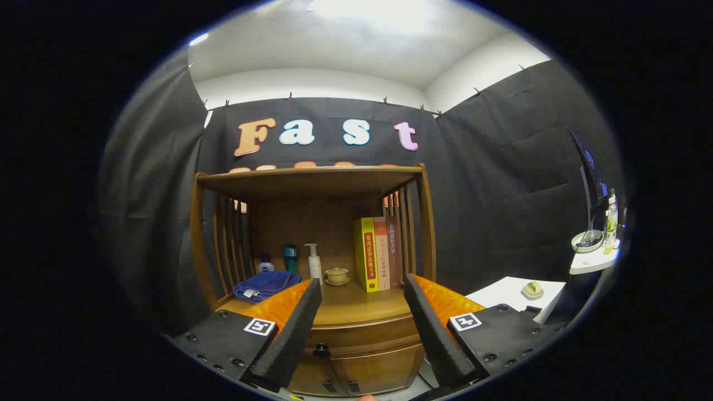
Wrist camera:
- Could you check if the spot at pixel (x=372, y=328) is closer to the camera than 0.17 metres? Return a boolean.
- False
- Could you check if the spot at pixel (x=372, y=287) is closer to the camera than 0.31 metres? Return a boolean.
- False
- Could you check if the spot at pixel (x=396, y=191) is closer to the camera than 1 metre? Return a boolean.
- True
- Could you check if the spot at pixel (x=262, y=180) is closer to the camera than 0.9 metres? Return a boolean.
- True
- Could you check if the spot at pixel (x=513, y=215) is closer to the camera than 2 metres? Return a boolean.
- True
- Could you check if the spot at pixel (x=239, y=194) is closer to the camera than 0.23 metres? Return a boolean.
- False
